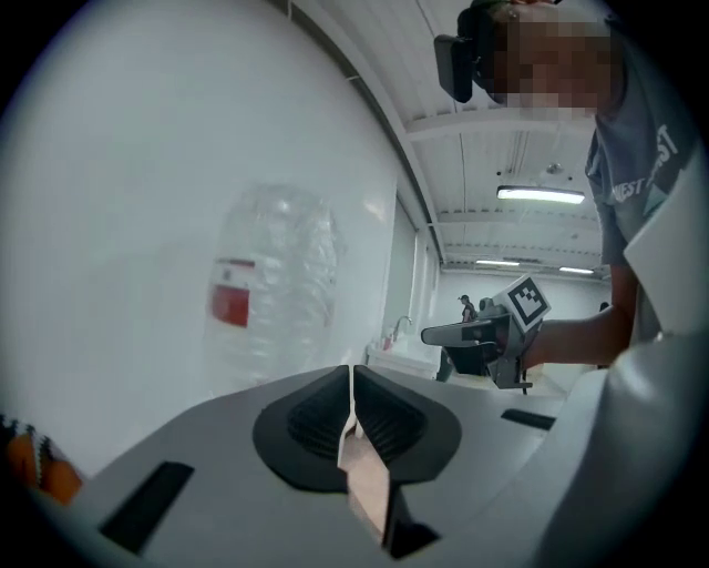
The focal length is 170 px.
Say whether the point at (414, 383) is located less than 17 cm from the camera that shot this.
[a] Yes
[b] No
a

Tell me the distance from the camera to the point at (209, 226).
[a] 66 cm
[b] 38 cm
b

Measure the point at (448, 180) to the point at (473, 151), straight line.
[a] 13 cm
[b] 51 cm
[c] 20 cm
[d] 32 cm
b

Ranking the point at (473, 151) and the point at (258, 171) by distance from the camera, which comes out farther?
[a] the point at (473, 151)
[b] the point at (258, 171)
a

Pick the farther one: the point at (448, 180) or the point at (338, 263).
[a] the point at (338, 263)
[b] the point at (448, 180)
b

